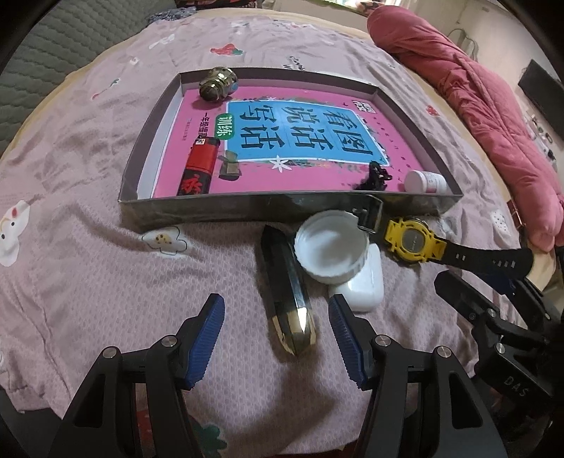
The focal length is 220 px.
**Question:** What's the camera's distance to the grey tray?
**Answer:** 0.135 metres.

**Question:** For my lab report, what is the width of the dark faceted bar?
**Answer:** 0.021 metres.

**Question:** I'd like to know the distance between the dark faceted bar near column 287, row 292 and the white cap near column 331, row 247.
**Answer:** 0.045 metres.

**Question:** Depth to the white cap, please.
**Answer:** 0.146 metres.

**Question:** The white case or the yellow watch: which one is farther away from the camera?
**Answer:** The yellow watch.

